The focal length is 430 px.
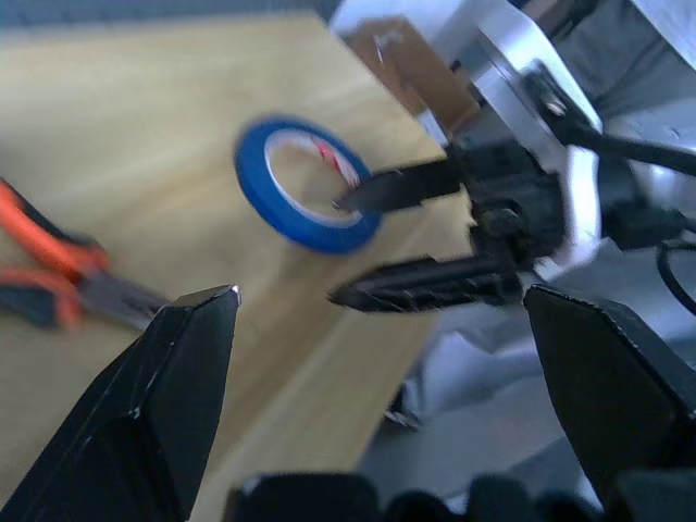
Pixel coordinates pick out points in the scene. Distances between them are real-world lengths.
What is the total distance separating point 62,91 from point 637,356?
0.889ft

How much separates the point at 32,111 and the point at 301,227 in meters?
0.15

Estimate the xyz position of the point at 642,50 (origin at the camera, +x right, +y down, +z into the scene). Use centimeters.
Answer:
(57.9, -42.0, 83.1)

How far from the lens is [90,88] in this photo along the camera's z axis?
23.4cm

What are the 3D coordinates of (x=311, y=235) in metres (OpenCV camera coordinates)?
(-0.022, -0.017, 0.266)

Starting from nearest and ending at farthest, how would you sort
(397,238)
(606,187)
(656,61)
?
(606,187)
(397,238)
(656,61)

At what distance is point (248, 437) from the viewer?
0.629 ft

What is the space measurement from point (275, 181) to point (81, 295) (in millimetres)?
134

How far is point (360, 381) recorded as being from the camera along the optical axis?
0.24m

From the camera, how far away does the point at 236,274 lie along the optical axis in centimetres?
22.8

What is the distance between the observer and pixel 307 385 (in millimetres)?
220

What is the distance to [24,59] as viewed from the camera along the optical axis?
0.22m

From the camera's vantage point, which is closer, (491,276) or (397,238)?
(491,276)

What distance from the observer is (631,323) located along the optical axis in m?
0.07

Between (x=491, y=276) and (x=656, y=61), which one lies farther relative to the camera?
(x=656, y=61)

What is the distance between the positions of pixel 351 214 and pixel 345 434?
149 mm

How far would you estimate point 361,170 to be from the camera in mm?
331

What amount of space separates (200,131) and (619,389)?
10.24 inches

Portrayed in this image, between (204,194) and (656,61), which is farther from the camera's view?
(656,61)

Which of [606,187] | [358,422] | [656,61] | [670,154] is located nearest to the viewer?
[670,154]

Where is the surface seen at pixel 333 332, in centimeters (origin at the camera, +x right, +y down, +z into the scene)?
(-0.8, 4.0, 24.5)

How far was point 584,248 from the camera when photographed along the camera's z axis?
0.17 metres

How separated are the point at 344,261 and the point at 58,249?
158 millimetres
